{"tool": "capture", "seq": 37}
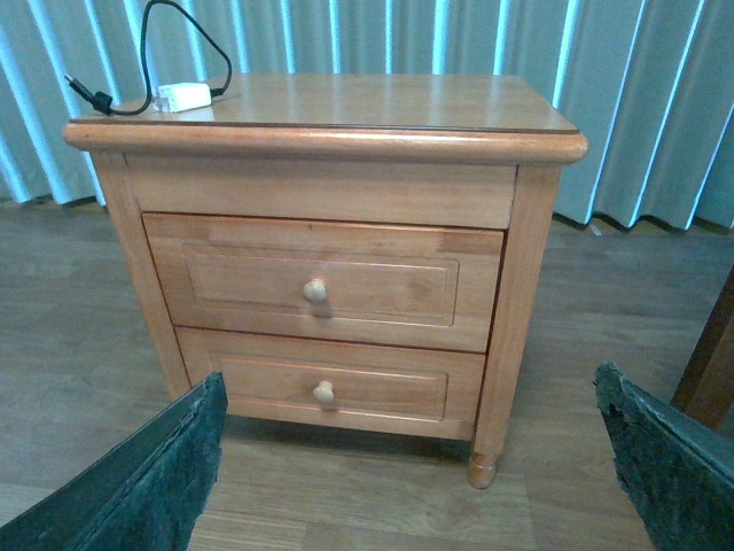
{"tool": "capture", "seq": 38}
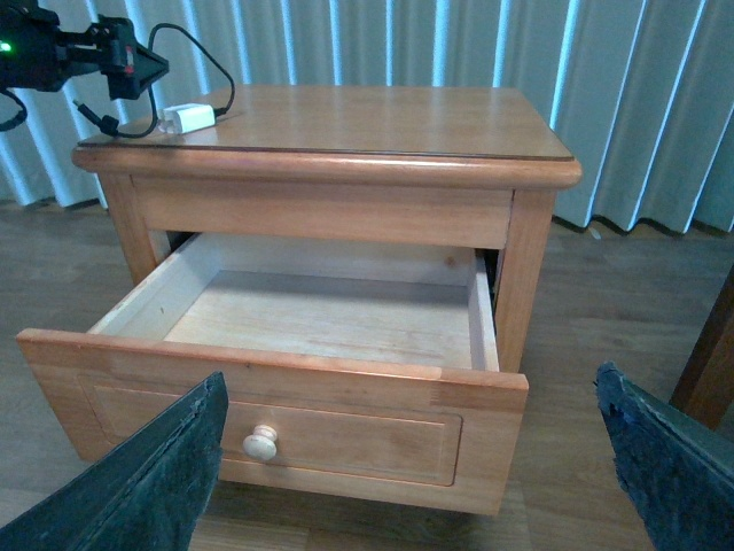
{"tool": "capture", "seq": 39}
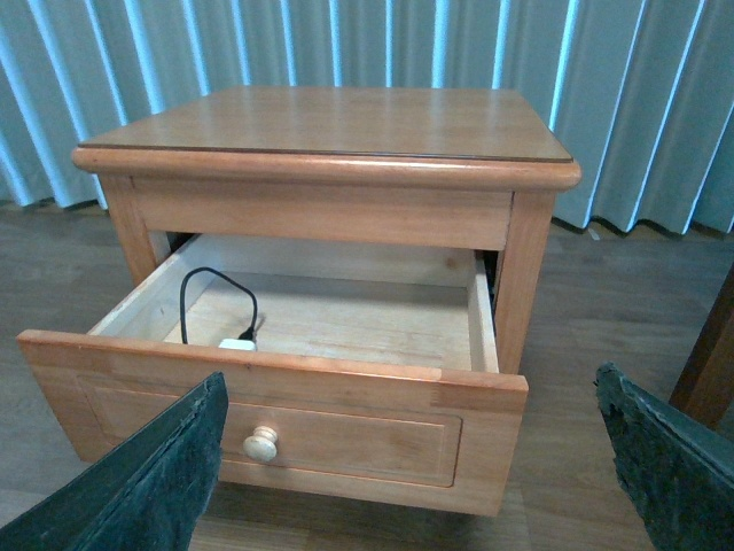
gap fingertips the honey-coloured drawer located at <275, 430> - 27.1 centimeters
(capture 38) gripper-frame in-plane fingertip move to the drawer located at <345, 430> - left 2.5 centimeters and down 19.1 centimeters
